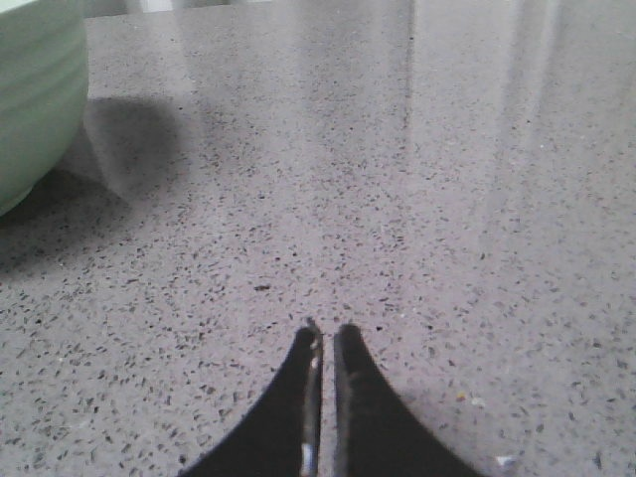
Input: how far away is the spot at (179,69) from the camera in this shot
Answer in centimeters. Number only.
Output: 40.8
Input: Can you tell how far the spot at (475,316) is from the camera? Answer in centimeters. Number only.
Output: 17.4
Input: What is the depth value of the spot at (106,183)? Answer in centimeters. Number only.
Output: 26.6
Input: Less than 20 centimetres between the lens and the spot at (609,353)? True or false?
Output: True
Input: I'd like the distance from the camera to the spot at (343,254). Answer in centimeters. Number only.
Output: 20.5
